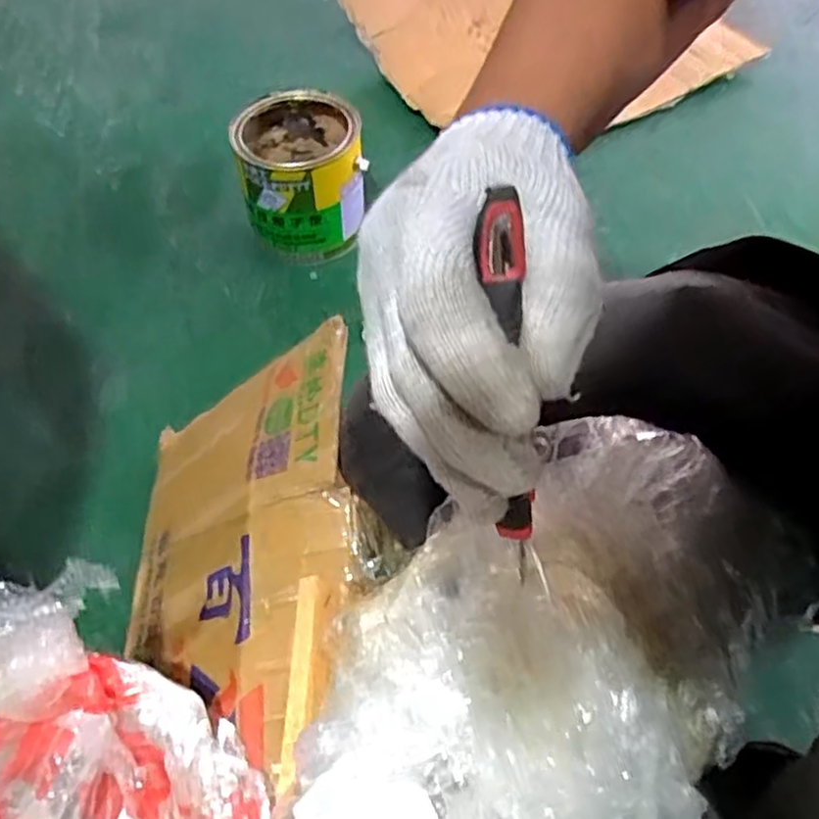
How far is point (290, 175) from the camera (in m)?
0.856
